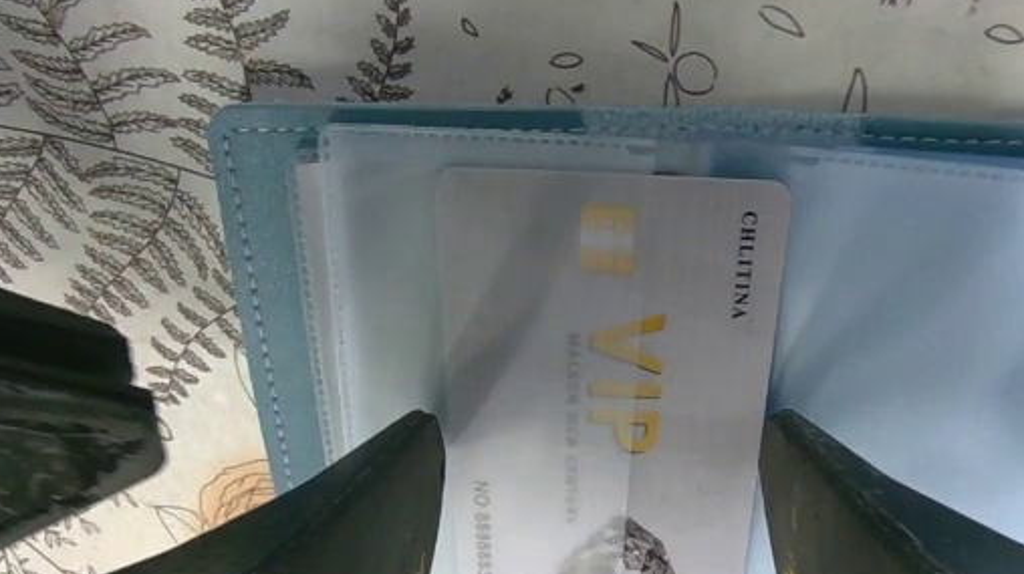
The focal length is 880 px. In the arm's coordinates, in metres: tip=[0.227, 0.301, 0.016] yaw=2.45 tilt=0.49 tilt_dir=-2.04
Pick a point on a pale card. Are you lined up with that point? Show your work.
Pale card: pixel (611, 268)
Where the gripper would land: (601, 427)
Offset right in the picture ≈ 0.002 m
Offset up in the picture ≈ 0.029 m
Picture right, in the arm's axes = (cos(yaw), sin(yaw)) = (cos(2.45), sin(2.45)) = (-0.770, 0.638)
Picture up, in the arm's axes = (-sin(yaw), cos(yaw)) = (-0.638, -0.770)
Move = offset right × picture right + offset up × picture up = 0.002 × (-0.770, 0.638) + 0.029 × (-0.638, -0.770) = (-0.020, -0.021) m
Target = tip + move = (0.227, 0.301) + (-0.020, -0.021) = (0.207, 0.280) m
Distance to move = √((-0.020)² + (-0.021)²) = 0.029 m
Lined up (within 0.02 m)? 0.029 ≥ 0.02, so no
